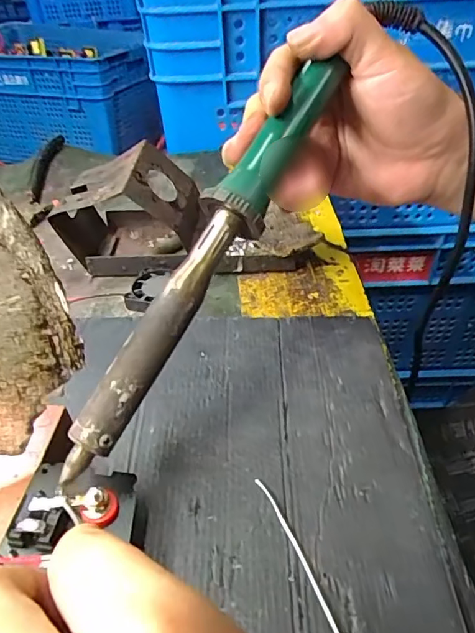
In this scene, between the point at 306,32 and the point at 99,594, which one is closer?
the point at 99,594

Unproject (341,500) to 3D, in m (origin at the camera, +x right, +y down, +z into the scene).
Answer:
(0.050, 0.089, 0.239)

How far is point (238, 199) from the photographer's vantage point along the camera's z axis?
220 millimetres

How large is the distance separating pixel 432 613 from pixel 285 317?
7.53 inches

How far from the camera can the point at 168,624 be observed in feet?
0.328

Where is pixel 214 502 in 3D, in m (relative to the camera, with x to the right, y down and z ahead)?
(-0.011, 0.091, 0.241)

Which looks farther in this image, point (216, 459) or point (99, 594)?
point (216, 459)

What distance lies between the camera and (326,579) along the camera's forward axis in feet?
0.694

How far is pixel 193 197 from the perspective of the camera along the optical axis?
37.6 centimetres

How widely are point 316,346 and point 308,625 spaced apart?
6.21 inches

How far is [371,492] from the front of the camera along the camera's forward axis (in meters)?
0.241

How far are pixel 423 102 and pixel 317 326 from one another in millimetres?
146

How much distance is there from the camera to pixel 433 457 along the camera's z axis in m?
0.412

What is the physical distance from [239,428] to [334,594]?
94 mm

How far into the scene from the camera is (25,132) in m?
1.425

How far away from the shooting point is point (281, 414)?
0.277m

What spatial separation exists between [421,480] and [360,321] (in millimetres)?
116

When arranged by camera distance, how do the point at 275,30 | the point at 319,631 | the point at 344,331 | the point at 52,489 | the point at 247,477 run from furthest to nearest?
the point at 275,30, the point at 344,331, the point at 247,477, the point at 52,489, the point at 319,631

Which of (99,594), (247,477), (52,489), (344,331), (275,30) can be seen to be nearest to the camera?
(99,594)

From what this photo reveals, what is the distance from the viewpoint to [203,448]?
0.866 ft

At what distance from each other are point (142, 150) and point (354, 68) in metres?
0.172

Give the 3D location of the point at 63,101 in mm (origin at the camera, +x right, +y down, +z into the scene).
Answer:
(-450, -558, 1275)
